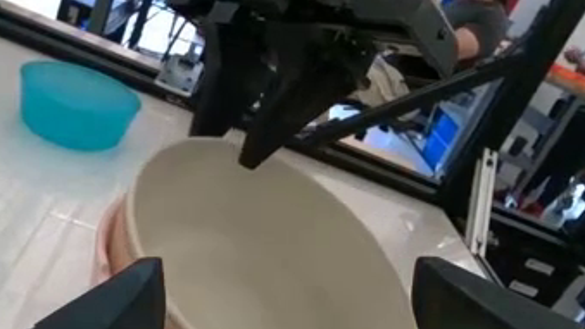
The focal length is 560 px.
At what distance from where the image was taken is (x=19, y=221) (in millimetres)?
387

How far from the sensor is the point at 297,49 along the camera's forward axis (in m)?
0.31

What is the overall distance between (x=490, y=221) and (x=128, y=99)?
1.724 feet

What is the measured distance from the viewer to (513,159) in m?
3.61

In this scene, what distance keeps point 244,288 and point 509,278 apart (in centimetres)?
61.5

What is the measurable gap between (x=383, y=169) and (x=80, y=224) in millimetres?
507

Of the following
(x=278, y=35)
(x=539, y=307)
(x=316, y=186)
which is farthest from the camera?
(x=316, y=186)

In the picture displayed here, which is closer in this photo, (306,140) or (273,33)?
(273,33)

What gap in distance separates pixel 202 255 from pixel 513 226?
607 millimetres

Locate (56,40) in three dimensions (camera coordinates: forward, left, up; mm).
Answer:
(726, 317, 166)

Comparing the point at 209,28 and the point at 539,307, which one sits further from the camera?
the point at 209,28

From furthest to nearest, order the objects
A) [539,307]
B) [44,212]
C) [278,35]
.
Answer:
[44,212] > [278,35] > [539,307]

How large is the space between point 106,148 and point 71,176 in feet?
0.23

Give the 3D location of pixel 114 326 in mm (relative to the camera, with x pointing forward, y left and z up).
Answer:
(74, 24, -22)

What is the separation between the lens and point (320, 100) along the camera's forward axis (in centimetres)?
31.6

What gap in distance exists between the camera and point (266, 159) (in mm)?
324

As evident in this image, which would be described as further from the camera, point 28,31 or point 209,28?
point 28,31

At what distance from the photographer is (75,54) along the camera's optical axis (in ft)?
2.35

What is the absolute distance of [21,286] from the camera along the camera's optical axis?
0.33 m

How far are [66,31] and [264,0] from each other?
1.898ft

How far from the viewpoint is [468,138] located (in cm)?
79.0

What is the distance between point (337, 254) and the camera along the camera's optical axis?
34.1cm

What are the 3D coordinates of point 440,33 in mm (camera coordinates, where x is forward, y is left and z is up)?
(271, -68, 61)
